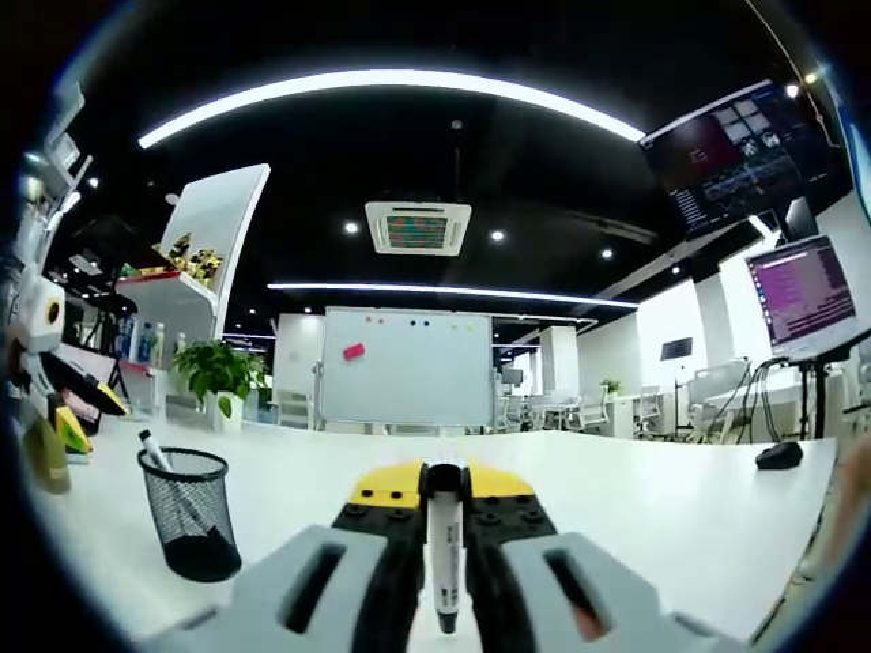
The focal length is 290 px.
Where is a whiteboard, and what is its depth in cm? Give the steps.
Location: (422, 370)
Edge pixels: (323, 363), (490, 370)
Size in pixels = sqrt((490 - 323)^2 + (370 - 363)^2) = 167 px
Actual size ≈ 86.4 cm
Distance = focal length * actual size / size in pixels = 290 * 86.4 / 167 = 150.0 cm
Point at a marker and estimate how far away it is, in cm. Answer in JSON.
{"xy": [445, 476], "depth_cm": 10.5}
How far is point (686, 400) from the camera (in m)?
3.185
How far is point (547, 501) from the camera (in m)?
0.350
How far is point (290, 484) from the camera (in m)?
0.377
